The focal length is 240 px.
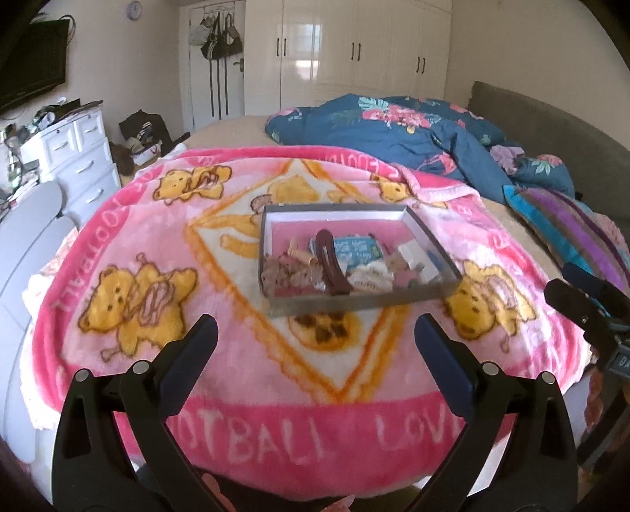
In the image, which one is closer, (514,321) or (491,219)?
(514,321)

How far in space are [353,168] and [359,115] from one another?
0.695ft

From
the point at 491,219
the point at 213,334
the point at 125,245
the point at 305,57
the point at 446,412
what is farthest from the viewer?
the point at 305,57

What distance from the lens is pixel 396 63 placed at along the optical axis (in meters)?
2.03

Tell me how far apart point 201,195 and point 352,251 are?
0.38 m

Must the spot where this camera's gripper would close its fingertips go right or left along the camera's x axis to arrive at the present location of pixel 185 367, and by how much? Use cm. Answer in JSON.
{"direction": "left", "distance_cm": 4.8}

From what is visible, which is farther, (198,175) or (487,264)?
(198,175)

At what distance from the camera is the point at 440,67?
201.1 cm

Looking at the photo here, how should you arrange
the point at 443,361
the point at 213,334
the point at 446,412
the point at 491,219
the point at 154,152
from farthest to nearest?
the point at 154,152
the point at 491,219
the point at 446,412
the point at 213,334
the point at 443,361

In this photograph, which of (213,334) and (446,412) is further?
(446,412)

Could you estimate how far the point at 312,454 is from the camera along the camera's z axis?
0.18 meters

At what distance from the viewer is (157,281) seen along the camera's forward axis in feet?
1.08

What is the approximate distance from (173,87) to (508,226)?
11.597 feet

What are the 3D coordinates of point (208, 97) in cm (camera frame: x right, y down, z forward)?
(-145.2, -208.2, 258.7)

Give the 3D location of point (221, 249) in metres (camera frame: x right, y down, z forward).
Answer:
(-0.160, -0.003, 0.393)

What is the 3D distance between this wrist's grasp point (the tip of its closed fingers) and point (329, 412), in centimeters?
15.7

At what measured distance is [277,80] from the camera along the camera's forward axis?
2129mm

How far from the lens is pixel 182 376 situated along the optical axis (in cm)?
7.1

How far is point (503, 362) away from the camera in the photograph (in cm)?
24.3

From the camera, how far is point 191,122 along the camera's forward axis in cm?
276.5

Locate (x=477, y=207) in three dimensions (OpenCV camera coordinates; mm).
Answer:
(486, -129, 600)

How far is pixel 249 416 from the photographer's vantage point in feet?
0.65

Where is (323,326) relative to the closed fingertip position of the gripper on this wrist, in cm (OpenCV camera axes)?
(1.1, 6.1, 16.7)

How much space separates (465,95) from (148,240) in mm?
3132

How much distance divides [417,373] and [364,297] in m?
0.12

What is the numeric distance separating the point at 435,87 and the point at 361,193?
9.247 ft

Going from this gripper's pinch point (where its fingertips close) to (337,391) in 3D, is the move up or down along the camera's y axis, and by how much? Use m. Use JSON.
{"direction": "down", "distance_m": 0.117}
